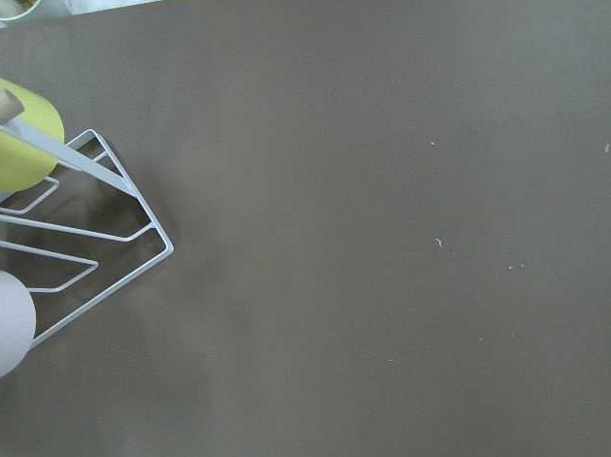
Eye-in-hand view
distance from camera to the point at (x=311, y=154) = 39.9 centimeters
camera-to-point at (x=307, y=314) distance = 37.8 centimeters
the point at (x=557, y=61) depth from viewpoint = 39.9 centimeters
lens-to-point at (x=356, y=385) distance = 36.7 centimeters
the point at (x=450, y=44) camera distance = 40.7 centimeters
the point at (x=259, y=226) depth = 39.2 centimeters
